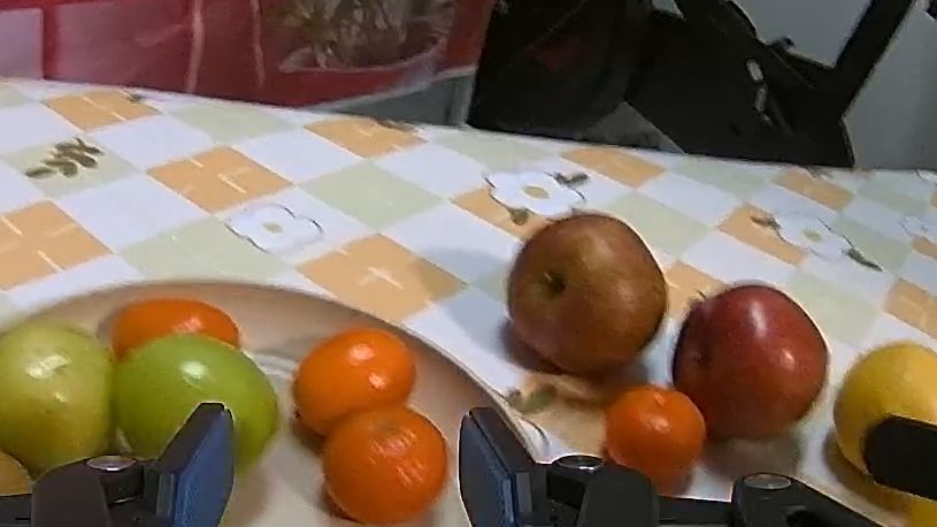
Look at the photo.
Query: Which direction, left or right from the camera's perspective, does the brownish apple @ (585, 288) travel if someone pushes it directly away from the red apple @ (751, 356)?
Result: Left.
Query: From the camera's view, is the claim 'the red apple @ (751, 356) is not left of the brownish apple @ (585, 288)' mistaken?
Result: No.
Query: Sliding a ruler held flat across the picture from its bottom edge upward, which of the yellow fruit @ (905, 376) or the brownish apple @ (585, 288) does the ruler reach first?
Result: The yellow fruit.
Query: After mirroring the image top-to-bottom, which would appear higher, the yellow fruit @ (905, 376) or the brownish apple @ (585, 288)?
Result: The yellow fruit.
